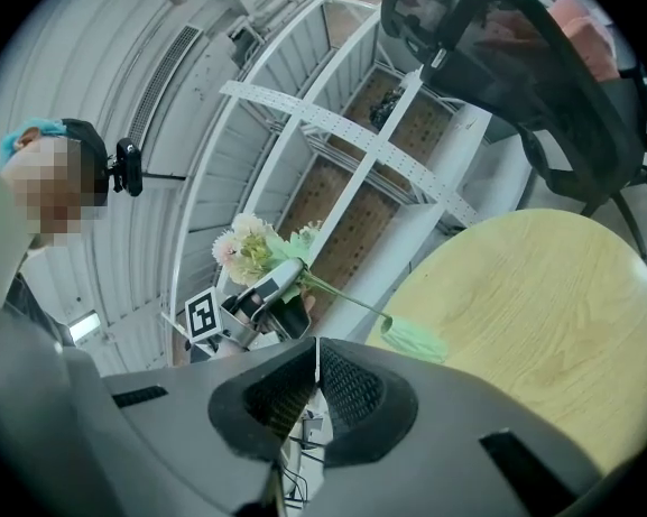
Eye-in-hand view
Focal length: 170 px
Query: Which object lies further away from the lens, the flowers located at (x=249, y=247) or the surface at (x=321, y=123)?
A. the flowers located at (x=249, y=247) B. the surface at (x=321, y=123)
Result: B
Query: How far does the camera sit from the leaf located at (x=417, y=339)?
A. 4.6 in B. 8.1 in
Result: B
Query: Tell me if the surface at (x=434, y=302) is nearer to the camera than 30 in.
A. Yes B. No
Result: A
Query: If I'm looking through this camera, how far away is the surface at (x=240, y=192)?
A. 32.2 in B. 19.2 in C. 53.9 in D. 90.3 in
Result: C
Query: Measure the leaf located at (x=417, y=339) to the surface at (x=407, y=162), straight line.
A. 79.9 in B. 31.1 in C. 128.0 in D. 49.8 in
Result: B
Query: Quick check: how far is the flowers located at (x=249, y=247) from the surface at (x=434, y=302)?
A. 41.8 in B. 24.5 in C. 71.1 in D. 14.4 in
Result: D
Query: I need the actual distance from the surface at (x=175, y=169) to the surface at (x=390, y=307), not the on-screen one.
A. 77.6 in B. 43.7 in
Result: A
